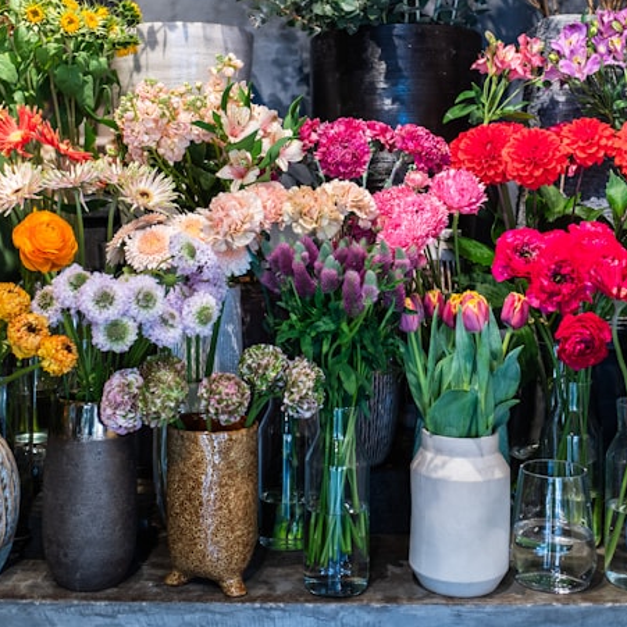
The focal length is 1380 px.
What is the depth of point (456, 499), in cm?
170.0
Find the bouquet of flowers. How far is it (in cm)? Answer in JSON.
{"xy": [41, 50], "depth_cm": 210.7}
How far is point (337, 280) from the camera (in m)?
1.668
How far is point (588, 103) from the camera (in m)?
2.169
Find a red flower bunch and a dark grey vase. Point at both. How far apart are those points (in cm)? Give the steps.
Red flower bunch: pixel (623, 280), depth ~ 164.2 cm
Dark grey vase: pixel (88, 501), depth ~ 169.7 cm
Difference in the image plane ~ 70.3 cm
Depth difference = 169.7 - 164.2 = 5.5 cm
Distance = sqrt(difference in the image plane**2 + depth difference**2) = sqrt(70.3**2 + 5.5**2) = 70.5 cm
